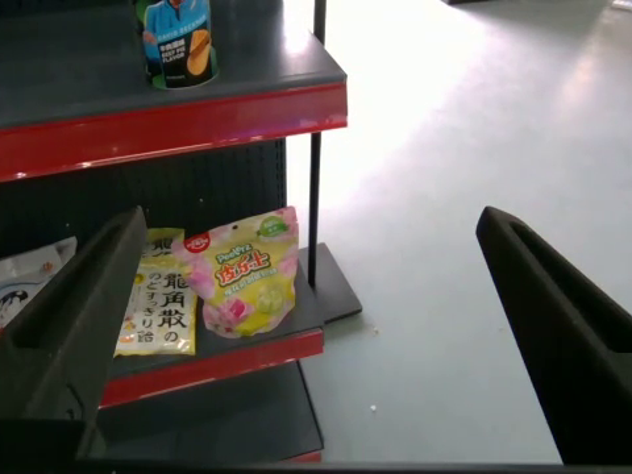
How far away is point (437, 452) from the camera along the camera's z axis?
1204 millimetres

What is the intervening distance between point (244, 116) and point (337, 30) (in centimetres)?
320.5

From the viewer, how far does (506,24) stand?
3459mm

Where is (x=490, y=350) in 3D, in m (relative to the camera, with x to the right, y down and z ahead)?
(0.553, 0.365, 1.440)

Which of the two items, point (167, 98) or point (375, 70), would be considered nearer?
point (167, 98)

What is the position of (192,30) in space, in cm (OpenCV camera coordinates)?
(-10.2, -17.0, 34.7)

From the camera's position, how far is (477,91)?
2.68m

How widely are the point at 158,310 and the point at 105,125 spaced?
0.41 metres

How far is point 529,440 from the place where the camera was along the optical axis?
1.25 m

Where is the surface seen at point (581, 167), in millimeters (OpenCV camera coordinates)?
(1267, -333, 2198)

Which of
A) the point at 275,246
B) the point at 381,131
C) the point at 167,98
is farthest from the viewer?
the point at 381,131

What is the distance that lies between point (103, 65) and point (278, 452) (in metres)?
0.91

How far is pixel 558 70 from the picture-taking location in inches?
114.70

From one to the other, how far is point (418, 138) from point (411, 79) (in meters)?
0.67

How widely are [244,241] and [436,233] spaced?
1344 millimetres

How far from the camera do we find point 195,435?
1.02 metres

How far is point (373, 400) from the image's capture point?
1290 millimetres

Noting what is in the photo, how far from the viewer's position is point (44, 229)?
76.1cm

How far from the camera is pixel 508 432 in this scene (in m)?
1.26

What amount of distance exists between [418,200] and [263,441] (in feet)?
4.16

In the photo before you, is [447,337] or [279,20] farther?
[447,337]

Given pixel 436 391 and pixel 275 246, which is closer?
pixel 275 246

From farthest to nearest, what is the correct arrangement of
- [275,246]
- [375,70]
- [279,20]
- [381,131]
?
[375,70]
[381,131]
[275,246]
[279,20]
